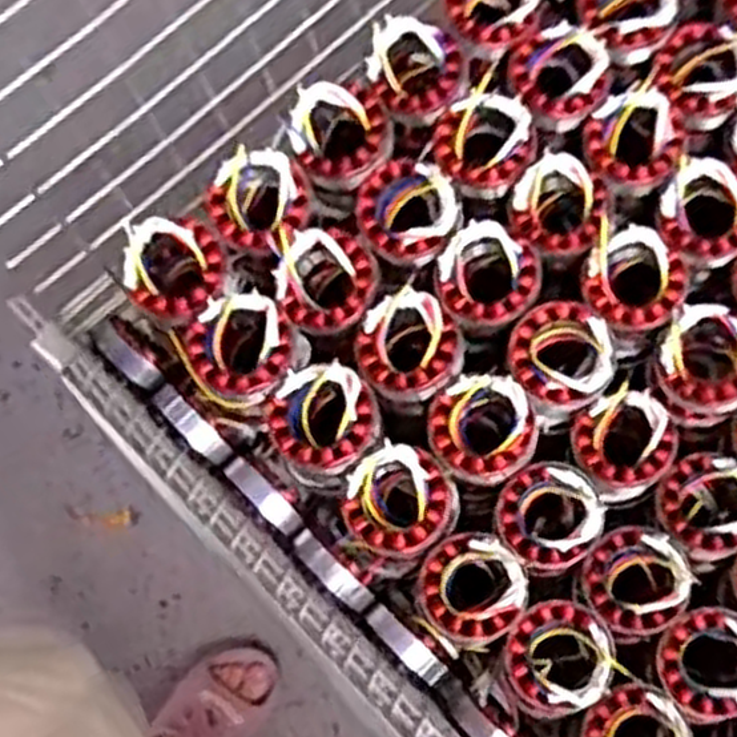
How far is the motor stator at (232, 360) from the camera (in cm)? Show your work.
Endpoints: (198, 390), (282, 315)
Real size ≈ 9.3 cm
Apparent size = √((282 − 198)² + (390 − 315)²) = 113 px
Focal length ≈ 1020 px
Depth = focal length × real size ÷ apparent size = 1020 × 9.3 ÷ 113 = 83.9 cm
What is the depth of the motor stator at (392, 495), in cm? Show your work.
Endpoints: (339, 504), (459, 503)
Real size ≈ 9.7 cm
Apparent size = √((459 − 339)² + (504 − 503)²) = 120 px
Depth = focal length × real size ÷ apparent size = 1020 × 9.7 ÷ 120 = 82.5 cm
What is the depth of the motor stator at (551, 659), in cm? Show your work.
Endpoints: (558, 599), (558, 720)
Real size ≈ 9.7 cm
Apparent size = 720 − 599 = 121 px
Depth = focal length × real size ÷ apparent size = 1020 × 9.7 ÷ 121 = 81.8 cm
